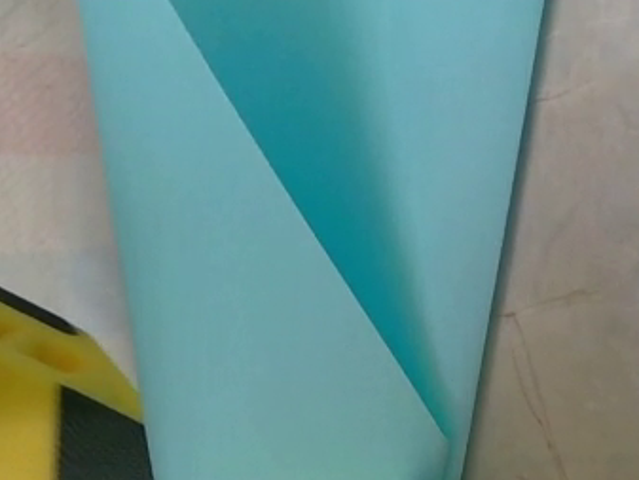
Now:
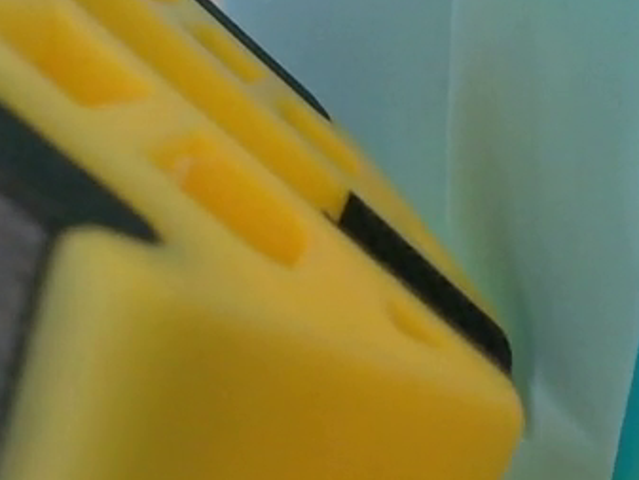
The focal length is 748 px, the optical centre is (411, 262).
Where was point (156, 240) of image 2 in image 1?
out of view
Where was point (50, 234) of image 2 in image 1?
out of view
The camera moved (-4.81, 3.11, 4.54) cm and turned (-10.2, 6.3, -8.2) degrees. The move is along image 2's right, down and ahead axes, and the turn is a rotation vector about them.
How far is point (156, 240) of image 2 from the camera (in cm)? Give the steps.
Match in image 1: out of view, so can't triangulate
Estimated depth ~ 3.2 cm
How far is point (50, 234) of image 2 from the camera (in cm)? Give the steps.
Match in image 1: out of view, so can't triangulate
Estimated depth ~ 2.8 cm
